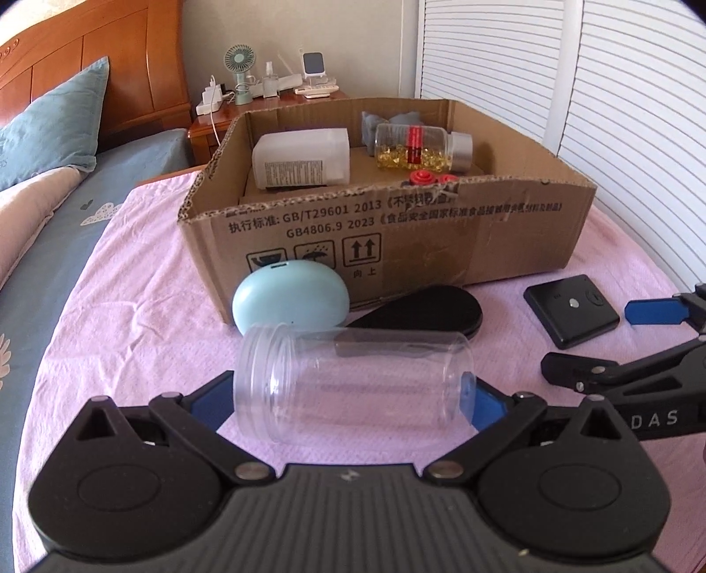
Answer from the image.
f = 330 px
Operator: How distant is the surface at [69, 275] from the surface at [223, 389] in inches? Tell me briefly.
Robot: ~17.9 inches
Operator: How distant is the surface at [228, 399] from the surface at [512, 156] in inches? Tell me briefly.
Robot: ~11.3 inches
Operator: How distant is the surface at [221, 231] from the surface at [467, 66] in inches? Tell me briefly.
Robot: ~38.8 inches
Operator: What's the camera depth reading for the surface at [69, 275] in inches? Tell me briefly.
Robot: The surface at [69, 275] sits about 14.3 inches away.
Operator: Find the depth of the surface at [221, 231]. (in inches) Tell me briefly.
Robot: 5.6 inches or so.
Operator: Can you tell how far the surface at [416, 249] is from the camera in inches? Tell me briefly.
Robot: Depth: 6.8 inches.
